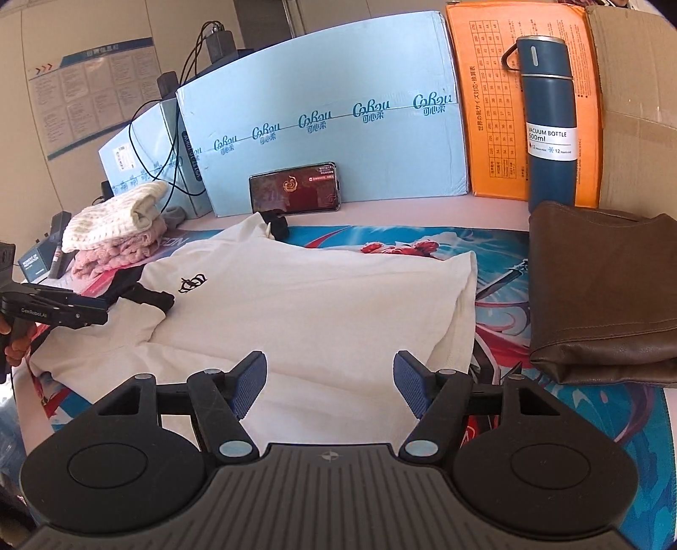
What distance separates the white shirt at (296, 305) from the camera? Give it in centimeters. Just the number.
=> 26.6
